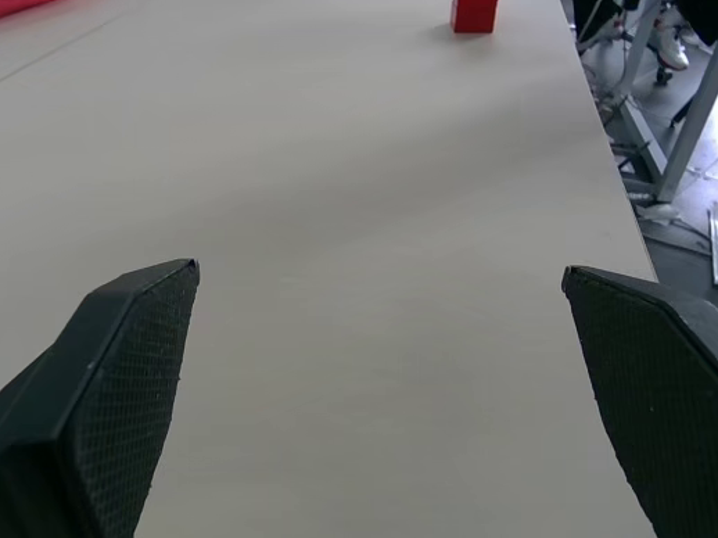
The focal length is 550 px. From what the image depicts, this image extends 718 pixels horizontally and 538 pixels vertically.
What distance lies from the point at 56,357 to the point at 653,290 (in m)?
0.081

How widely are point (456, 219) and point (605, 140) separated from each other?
0.120 m

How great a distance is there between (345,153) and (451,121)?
74 mm

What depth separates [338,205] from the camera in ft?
0.829

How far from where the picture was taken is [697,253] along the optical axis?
1.258 m

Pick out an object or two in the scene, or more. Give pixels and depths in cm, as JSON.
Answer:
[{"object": "distant red cube", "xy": [476, 2], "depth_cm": 44.5}]

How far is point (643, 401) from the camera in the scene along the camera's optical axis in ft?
0.256

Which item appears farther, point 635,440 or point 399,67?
point 399,67

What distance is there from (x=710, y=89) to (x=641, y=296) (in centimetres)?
133.9

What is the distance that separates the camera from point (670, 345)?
0.236ft

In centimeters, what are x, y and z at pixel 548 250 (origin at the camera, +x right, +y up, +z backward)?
(7.8, 0.8, -22.8)

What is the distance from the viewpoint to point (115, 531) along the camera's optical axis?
0.067 metres

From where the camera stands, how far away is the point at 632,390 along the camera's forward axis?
0.265 feet

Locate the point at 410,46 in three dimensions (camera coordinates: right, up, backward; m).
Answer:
(0.041, 0.178, -0.430)

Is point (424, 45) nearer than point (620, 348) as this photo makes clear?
No

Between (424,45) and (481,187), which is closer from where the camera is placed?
(481,187)

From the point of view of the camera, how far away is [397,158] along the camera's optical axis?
28.9cm

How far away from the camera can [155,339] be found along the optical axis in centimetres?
7.7
